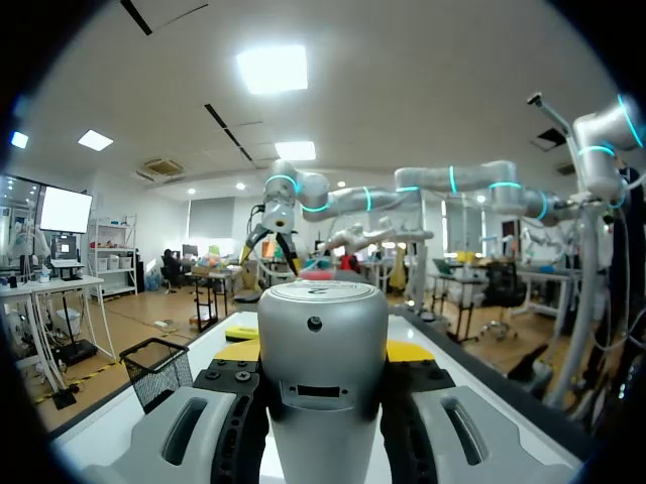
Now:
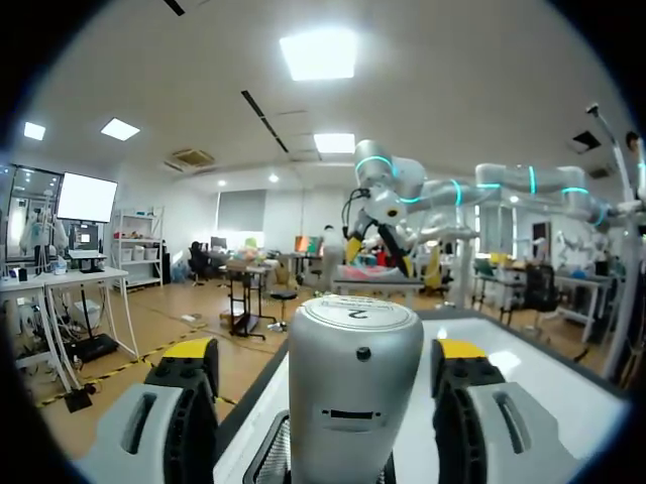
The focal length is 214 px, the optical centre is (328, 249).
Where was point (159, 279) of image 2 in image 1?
[134, 288]
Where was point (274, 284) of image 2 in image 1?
[240, 289]
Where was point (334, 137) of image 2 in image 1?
[295, 145]
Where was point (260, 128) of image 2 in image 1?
[224, 138]
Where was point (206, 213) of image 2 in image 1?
[177, 221]
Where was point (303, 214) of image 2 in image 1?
hidden
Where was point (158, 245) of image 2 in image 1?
[132, 254]
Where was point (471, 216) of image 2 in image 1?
[434, 217]
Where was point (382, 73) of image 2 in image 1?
[335, 82]
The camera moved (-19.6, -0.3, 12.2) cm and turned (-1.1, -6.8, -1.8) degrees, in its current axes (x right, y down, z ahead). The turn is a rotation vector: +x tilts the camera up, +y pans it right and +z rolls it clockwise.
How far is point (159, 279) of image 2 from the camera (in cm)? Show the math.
Match in image 1: (134, 288)
Lens distortion: too large to triangulate
Depth by eye ≈ 346.8 cm
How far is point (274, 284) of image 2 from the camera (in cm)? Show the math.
Match in image 1: (240, 289)
Lens distortion: small
With the camera's turn undone = (240, 289) rotated by (1.1, 6.8, 1.8) degrees = (268, 281)
Parallax in x = 268 - 274 = -6 px, too small to triangulate
Depth by eye ≈ 362.4 cm
